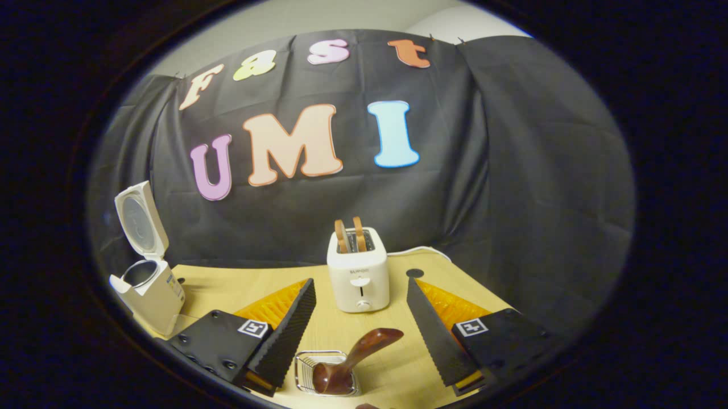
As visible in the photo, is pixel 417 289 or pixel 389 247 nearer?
pixel 417 289

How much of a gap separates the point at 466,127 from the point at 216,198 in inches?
47.59

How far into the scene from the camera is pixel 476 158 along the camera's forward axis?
27.73 inches

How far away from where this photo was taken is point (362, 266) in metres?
0.337

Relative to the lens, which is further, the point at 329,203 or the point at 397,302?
the point at 329,203

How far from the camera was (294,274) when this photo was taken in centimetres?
56.5

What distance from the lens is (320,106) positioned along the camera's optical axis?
0.621 metres

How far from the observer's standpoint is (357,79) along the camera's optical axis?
62.0 centimetres

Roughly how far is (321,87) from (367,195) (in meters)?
0.579

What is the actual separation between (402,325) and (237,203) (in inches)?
30.31

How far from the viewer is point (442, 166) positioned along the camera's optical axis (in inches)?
27.95

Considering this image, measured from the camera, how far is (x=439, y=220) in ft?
2.469

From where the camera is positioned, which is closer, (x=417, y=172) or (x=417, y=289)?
(x=417, y=289)

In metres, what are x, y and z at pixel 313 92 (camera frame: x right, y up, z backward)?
(-0.214, 0.555, -0.602)

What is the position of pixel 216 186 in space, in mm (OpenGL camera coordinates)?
(-652, 114, -614)

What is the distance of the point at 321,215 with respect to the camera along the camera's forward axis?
2.354ft

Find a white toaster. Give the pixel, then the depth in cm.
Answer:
(358, 276), 33.7 cm

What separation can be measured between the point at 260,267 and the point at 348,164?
65.5cm

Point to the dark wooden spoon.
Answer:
(352, 357)

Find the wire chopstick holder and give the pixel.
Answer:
(306,372)

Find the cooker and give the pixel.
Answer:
(149,289)
